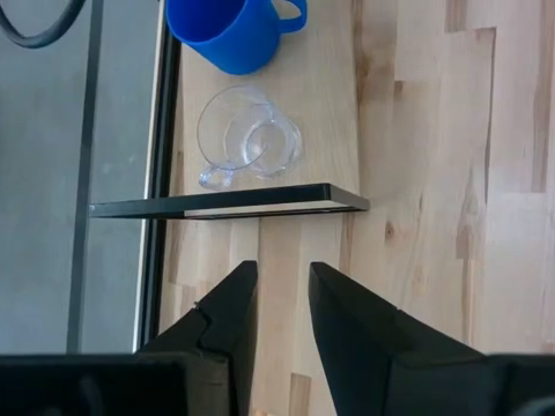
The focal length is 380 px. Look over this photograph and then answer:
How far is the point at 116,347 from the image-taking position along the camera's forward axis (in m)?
1.593

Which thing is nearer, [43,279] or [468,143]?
[468,143]

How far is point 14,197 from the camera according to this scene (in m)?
1.911

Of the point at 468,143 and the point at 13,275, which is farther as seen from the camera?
the point at 13,275

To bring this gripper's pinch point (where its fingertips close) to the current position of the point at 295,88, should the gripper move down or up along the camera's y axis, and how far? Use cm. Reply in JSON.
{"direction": "up", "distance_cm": 14.2}

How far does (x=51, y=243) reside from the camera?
178.7 centimetres

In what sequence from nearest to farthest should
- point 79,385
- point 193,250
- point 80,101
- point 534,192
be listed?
point 79,385
point 534,192
point 193,250
point 80,101

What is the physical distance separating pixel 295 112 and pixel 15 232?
2084 mm

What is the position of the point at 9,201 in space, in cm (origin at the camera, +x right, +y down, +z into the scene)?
(-145.8, -3.5, 192.0)

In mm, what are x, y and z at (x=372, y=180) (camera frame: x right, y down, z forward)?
(98, -28, 398)

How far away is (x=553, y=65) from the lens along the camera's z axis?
0.349 m

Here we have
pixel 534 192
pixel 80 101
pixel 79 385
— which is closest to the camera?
pixel 79 385

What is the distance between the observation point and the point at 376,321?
7.1 centimetres

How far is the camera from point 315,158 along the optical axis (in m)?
0.374

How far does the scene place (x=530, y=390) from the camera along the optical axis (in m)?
0.037

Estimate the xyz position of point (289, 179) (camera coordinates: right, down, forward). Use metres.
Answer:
(0.011, -0.029, 0.382)

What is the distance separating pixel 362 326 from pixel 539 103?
1.231ft

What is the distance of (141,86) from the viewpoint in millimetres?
1634

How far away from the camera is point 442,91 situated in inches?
14.96

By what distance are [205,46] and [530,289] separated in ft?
1.173

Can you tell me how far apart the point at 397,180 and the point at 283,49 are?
179 millimetres

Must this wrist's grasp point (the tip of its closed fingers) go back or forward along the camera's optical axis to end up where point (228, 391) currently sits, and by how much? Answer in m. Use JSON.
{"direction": "back", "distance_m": 0.058}

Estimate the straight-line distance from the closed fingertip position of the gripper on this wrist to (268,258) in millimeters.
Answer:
326

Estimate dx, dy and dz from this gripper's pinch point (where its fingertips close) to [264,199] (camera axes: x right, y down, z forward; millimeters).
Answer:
(-11, -26, 135)

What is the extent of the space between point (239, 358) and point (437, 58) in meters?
0.400

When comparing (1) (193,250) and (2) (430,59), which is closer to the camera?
(2) (430,59)

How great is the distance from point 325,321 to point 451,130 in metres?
0.342
